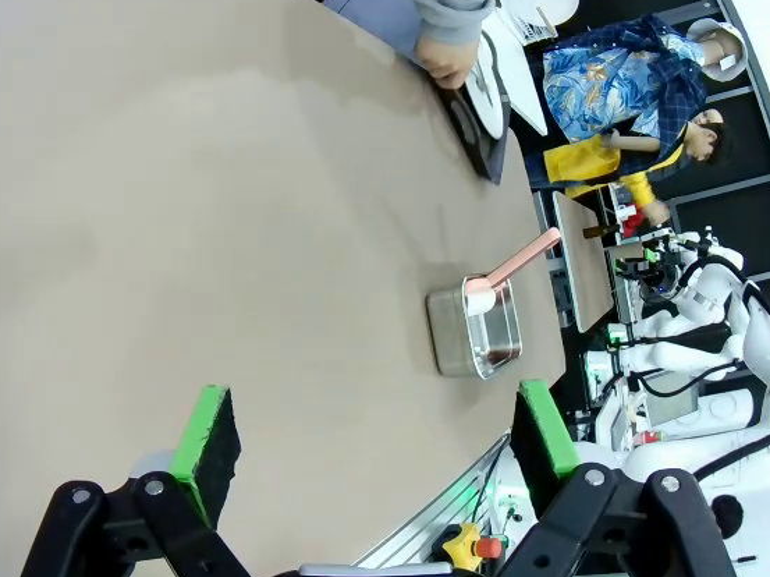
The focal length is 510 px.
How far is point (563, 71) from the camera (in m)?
1.811
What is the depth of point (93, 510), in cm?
9.2
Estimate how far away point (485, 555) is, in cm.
73.3
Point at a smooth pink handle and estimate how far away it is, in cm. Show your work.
Location: (550, 237)
Opposite edges: (489, 282), (559, 232)
Size in the image = √((559 − 489)² + (282 − 232)²) = 86 px
Physical size ≈ 10.8 cm
Distance = focal length × physical size ÷ size in the image = 510 × 10.8 ÷ 86 = 64.0 cm
